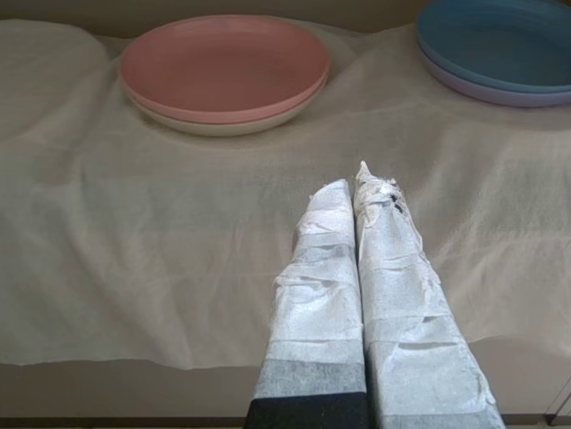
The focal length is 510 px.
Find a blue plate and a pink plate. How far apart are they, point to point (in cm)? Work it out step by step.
Blue plate: at (511, 40), depth ≈ 52.9 cm
Pink plate: at (221, 69), depth ≈ 49.8 cm
Offset in the image plane ≈ 29.9 cm
Depth offset = 52.9 - 49.8 = 3.1 cm
Total distance = √(offset in the image plane² + depth offset²) = √(29.9² + 3.1²) = 30.1 cm
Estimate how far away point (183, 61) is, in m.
0.502
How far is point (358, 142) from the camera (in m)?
0.437
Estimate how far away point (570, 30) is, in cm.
52.0
